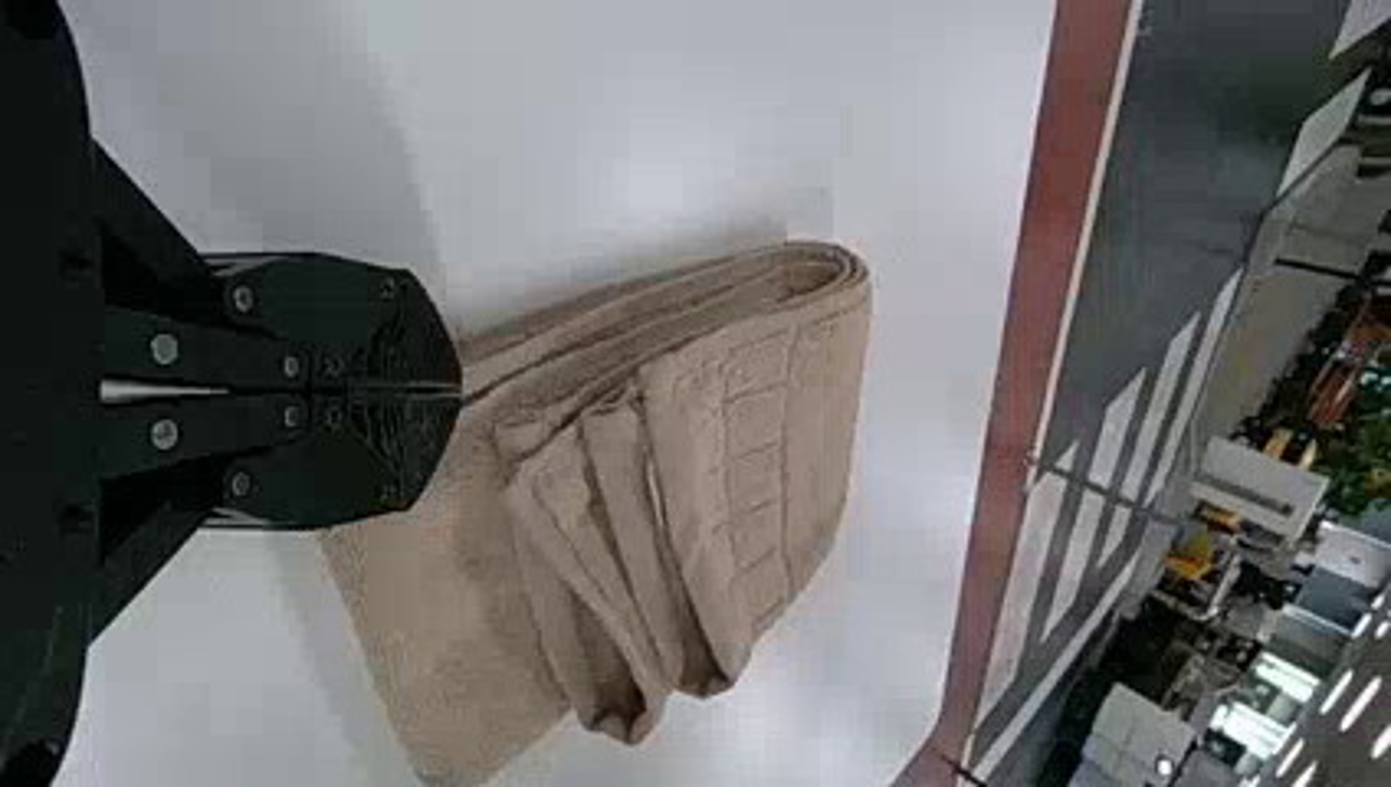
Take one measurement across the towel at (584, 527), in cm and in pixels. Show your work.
Actual size ≈ 21.9 cm
Edges: (350, 606), (851, 439)
Size in pixels = sqrt((851 - 350)^2 + (606 - 439)^2) = 528 px
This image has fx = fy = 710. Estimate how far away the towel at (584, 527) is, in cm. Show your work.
Depth = focal length * actual size / size in pixels = 710 * 21.9 / 528 = 29.4 cm
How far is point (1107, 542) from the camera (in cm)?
576.5
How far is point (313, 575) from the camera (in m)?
0.230
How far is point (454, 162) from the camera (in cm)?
21.3
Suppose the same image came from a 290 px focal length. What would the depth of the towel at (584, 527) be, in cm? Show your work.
Depth = focal length * actual size / size in pixels = 290 * 21.9 / 528 = 12.0 cm
